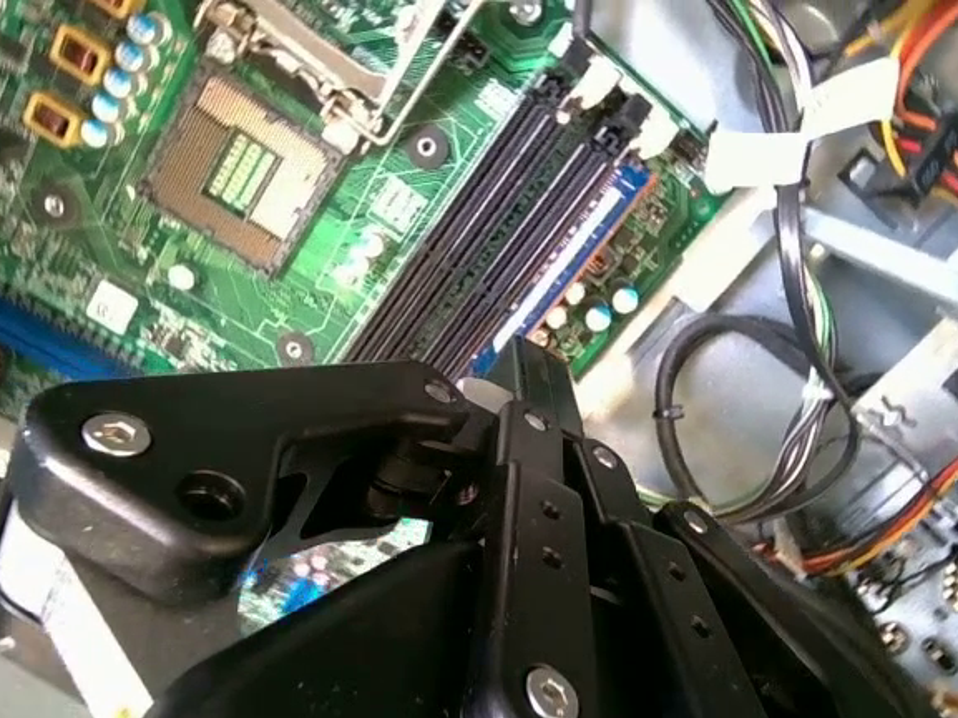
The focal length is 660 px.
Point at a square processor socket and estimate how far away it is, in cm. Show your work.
Location: (239, 173)
Endpoints: (200, 231), (278, 111)
Size in pixels = sqrt((278 - 200)^2 + (231 - 111)^2) = 143 px
Physical size ≈ 4.1 cm
Distance from the camera = focal length * physical size / size in pixels = 660 * 4.1 / 143 = 18.9 cm
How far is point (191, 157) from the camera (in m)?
0.18
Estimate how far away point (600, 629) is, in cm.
8.6
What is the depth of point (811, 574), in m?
0.21
